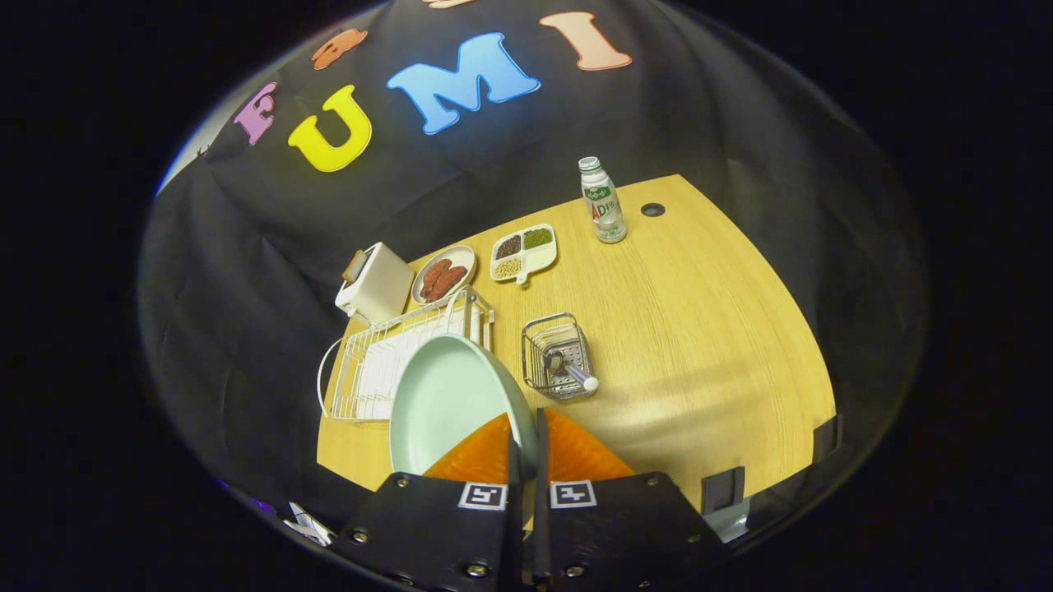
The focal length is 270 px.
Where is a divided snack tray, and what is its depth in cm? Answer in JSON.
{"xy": [535, 257], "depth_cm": 54.4}
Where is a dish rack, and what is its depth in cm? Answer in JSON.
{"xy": [378, 350], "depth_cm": 58.7}
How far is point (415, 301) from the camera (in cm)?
61.9
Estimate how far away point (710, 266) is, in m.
0.384
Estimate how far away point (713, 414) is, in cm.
25.9
